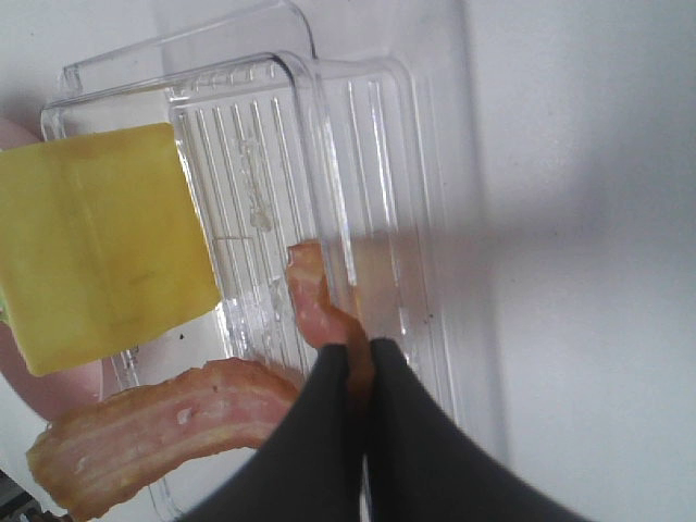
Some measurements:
camera range to the spot at (449, 115) - 16.2 cm
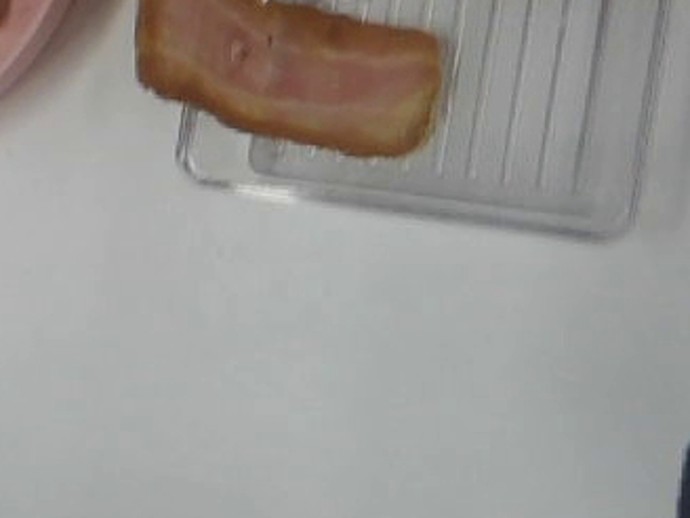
camera range to the spot at (548, 481) - 33.9 cm
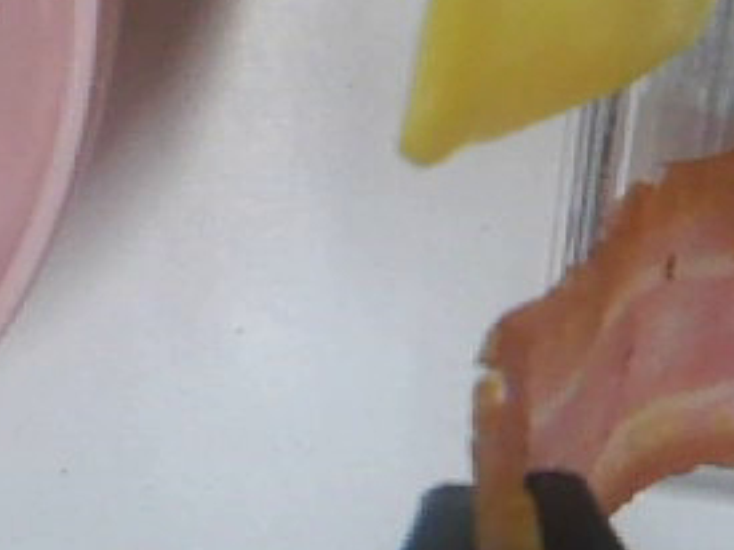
camera range to the spot at (559, 65) - 10.4 cm
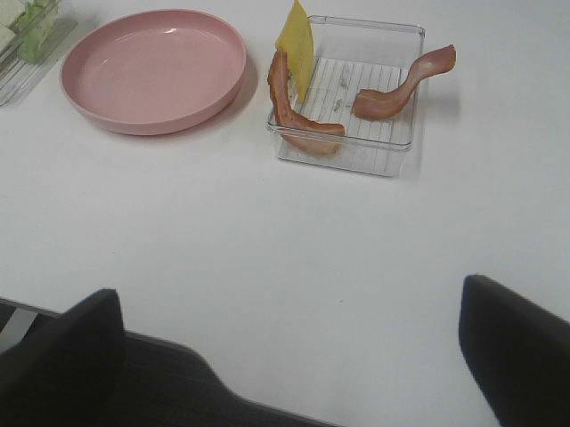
camera range to the spot at (281, 286) - 35.6 cm
